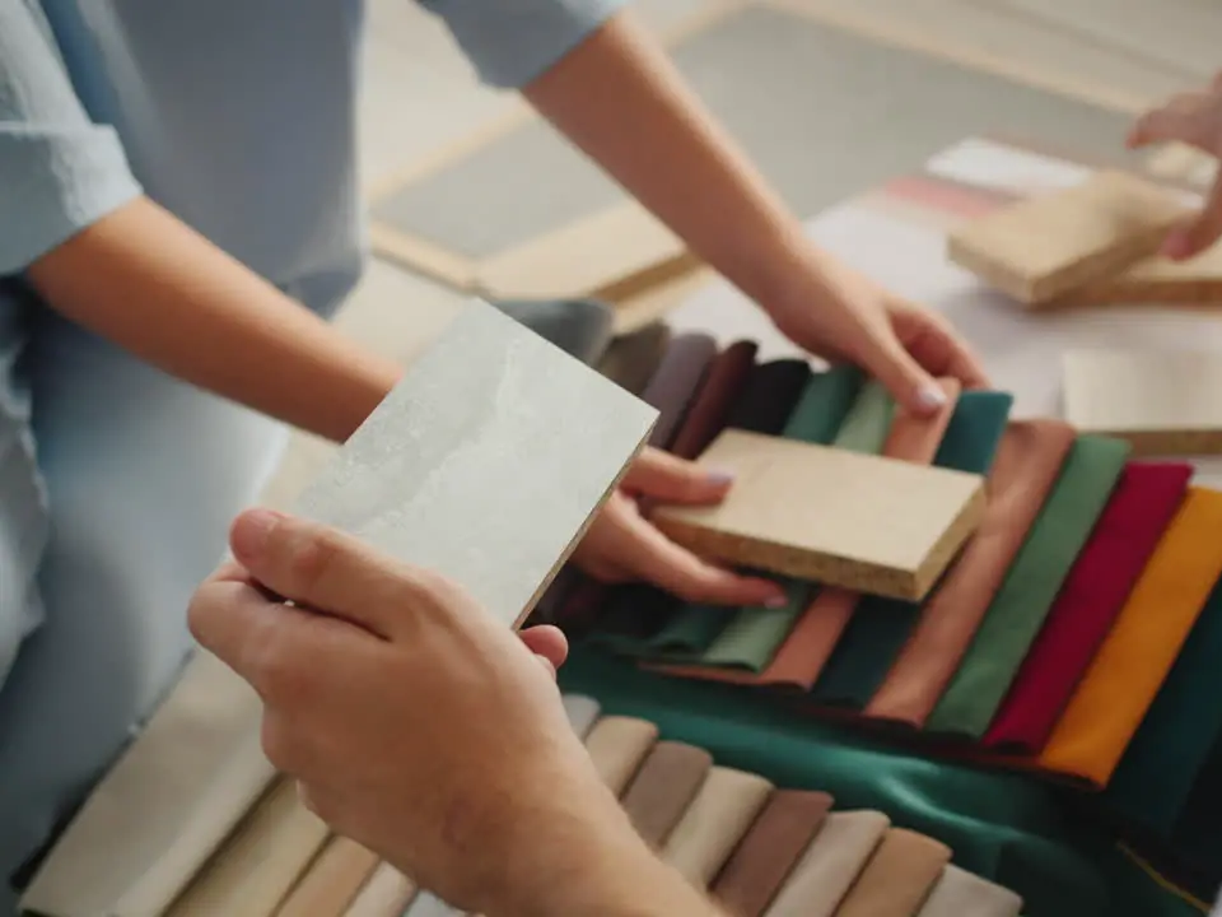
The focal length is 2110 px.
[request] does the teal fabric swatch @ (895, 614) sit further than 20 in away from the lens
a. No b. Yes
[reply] b.
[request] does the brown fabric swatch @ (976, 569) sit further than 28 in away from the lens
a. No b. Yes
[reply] b.
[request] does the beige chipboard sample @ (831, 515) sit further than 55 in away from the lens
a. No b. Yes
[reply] a.
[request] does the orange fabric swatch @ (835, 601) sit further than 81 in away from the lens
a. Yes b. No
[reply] b.
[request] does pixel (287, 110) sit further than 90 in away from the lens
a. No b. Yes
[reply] a.
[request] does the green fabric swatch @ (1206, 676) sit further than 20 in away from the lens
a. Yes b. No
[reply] a.
